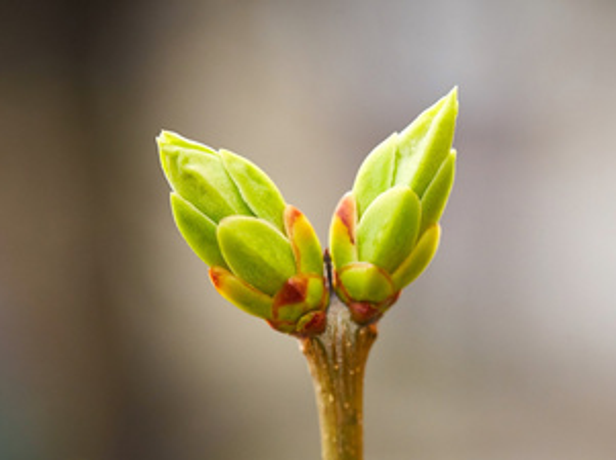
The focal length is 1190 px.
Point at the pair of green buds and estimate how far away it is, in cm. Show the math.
Position in the image: (289, 244)
Opposite edges: (187, 242), (445, 207)
Apparent span = sqrt((445 - 187)**2 + (242 - 207)**2) = 260 px
Physical span ~ 2.1 cm
Depth = focal length * physical span / apparent span = 1190 * 2.1 / 260 = 9.6 cm
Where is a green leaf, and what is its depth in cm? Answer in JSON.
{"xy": [426, 144], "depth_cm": 9.6}
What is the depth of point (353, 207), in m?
0.098
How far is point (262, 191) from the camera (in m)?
0.097
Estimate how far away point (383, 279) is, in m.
0.097
